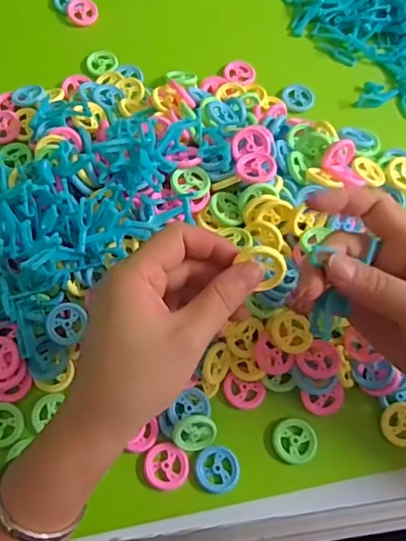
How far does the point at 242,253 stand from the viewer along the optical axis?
11.76 inches

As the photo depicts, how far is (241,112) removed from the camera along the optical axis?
1.451ft

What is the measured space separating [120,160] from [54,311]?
0.12m

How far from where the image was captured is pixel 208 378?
14.40 inches

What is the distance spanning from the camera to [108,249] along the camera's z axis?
37.4 cm

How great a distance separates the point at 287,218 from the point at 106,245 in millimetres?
133

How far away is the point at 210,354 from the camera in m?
0.37

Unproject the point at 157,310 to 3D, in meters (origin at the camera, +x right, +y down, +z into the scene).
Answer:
(-0.026, 0.021, 0.280)

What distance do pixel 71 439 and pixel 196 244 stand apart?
12.4 centimetres

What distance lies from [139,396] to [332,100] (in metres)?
0.35

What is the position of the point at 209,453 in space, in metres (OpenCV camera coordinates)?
(0.002, 0.125, 0.366)

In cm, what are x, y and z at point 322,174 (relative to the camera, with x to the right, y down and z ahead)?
(9.1, -7.6, 41.3)

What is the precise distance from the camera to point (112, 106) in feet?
1.44

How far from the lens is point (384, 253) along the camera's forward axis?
316mm

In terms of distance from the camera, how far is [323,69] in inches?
19.74

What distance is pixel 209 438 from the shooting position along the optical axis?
0.36 m
